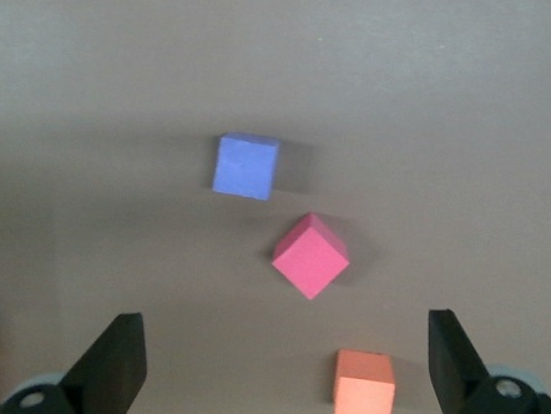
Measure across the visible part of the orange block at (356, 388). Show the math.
True size ≈ 6.8 cm
Opposite edges: (334, 386), (394, 393)
Size in pixels = √((394 - 334)² + (393 - 386)²) = 60 px
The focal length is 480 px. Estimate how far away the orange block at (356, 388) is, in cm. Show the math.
Distance from the camera = focal length · true size / size in pixels = 480 · 6.8 / 60 = 54.4 cm
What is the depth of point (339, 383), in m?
0.541
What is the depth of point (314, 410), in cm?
60.4
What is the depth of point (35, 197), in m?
0.570
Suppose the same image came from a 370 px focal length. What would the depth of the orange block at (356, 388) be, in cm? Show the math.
Distance from the camera = focal length · true size / size in pixels = 370 · 6.8 / 60 = 41.9 cm
